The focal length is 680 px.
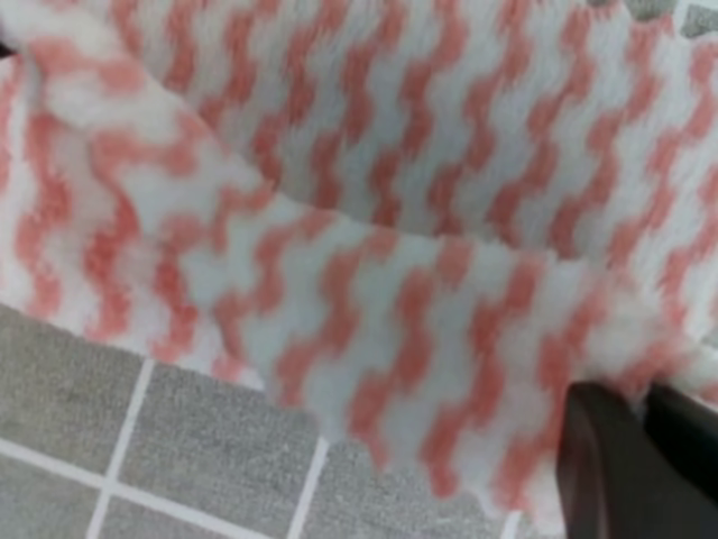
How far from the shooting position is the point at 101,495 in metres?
0.184

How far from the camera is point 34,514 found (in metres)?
0.185

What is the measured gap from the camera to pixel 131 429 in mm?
183

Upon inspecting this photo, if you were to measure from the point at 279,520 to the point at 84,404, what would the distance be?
0.199 ft

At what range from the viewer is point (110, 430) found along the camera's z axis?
0.603 feet

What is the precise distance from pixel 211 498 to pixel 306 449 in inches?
1.12

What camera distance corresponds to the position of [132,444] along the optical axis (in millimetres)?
183

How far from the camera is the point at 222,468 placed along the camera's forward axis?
0.597 ft

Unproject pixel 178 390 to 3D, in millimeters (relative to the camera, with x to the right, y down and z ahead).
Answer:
(-45, 27, 183)

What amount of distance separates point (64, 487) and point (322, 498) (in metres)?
0.069

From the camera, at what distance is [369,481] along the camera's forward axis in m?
0.180

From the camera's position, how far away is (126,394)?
0.603 feet

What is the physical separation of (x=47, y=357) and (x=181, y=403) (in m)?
0.038

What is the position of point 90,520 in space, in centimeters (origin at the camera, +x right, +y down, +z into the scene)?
(-6.8, 6.2, 18.4)

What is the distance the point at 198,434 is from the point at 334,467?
0.038m

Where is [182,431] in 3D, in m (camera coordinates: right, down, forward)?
(-0.044, 0.038, 0.183)

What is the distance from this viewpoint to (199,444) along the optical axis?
183 mm

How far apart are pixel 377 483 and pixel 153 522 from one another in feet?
0.199
